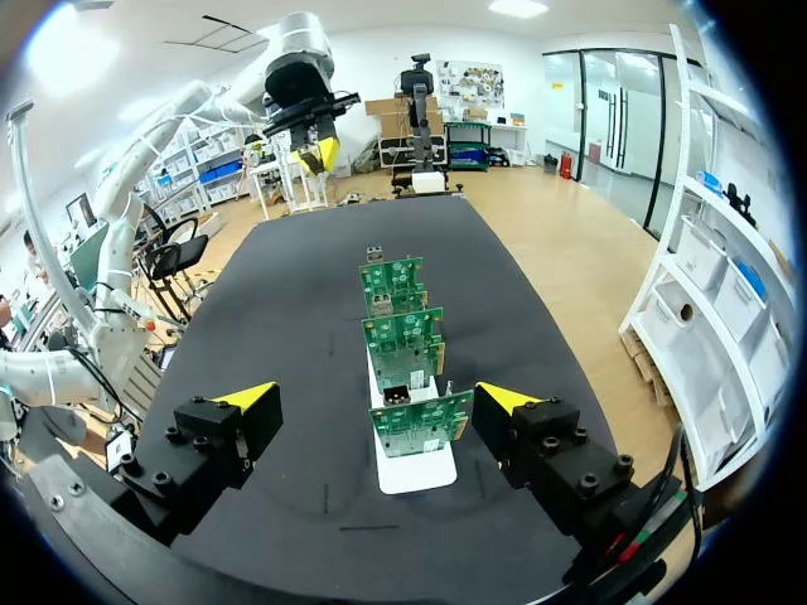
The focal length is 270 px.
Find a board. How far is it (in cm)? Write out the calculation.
Position in the image: (407, 353)
Edges: (371, 357), (444, 345)
Span in pixels = sqrt((444 - 371)^2 + (357 - 345)^2) = 74 px
Actual span ≈ 6.8 cm
Distance = focal length * actual span / span in pixels = 270 * 6.8 / 74 = 24.8 cm
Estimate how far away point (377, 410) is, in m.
0.149
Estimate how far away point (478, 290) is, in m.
0.435
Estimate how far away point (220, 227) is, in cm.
293.5
